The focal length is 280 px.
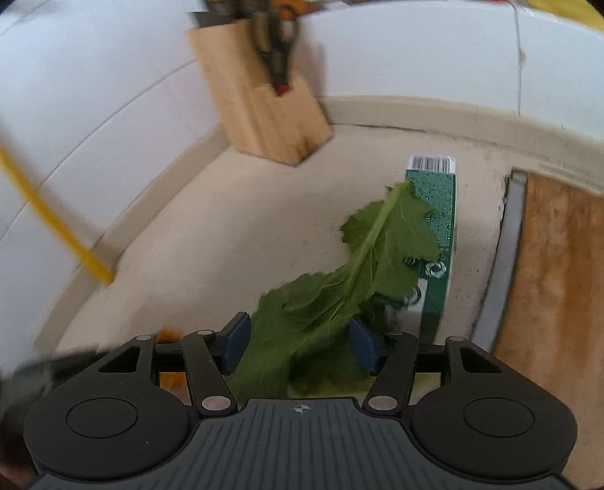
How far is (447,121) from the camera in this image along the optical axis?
0.273 m

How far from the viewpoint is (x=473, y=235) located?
20.1 centimetres

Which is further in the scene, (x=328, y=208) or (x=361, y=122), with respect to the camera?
(x=361, y=122)

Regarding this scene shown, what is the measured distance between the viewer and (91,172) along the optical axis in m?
0.305

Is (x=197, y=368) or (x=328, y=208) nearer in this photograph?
(x=197, y=368)

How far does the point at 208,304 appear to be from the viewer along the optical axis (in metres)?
0.250

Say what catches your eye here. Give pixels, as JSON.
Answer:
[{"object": "carton", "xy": [442, 239]}, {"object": "leaf", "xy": [340, 287]}]

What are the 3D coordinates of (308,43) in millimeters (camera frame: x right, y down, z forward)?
(9, -292, 302)

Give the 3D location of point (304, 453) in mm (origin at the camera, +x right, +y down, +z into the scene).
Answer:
(0, 36, 42)

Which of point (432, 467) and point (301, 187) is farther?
point (301, 187)

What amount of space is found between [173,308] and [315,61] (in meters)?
0.364

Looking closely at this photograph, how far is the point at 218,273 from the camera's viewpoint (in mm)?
270

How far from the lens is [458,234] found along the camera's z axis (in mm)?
207

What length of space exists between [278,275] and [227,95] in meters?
0.249

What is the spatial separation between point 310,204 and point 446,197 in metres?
0.161

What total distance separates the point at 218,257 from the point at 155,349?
0.213 metres

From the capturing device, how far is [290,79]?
0.947 feet

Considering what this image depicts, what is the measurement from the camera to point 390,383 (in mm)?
63
